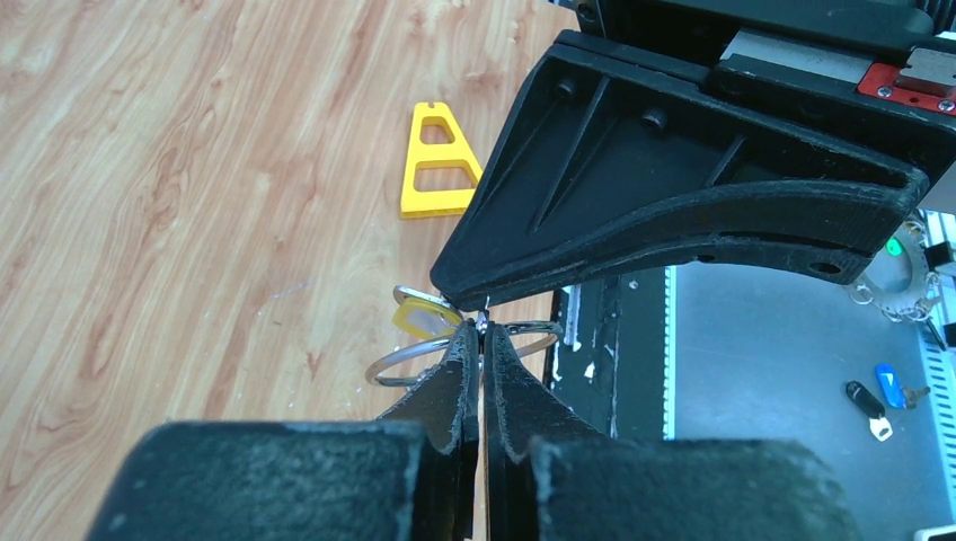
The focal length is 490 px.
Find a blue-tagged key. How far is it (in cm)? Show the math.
Location: (887, 377)
Edge pixels: (882, 363), (899, 408)
Apparent span = √((899 - 882)² + (408 - 363)²) = 48 px
True span ≈ 5.1 cm
Distance from the camera = focal length × true span / apparent span = 490 × 5.1 / 48 = 52.1 cm
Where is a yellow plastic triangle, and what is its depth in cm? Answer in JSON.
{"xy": [446, 154], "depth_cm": 49.7}
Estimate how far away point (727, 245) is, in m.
0.14
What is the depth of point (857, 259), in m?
0.12
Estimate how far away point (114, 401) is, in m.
0.37
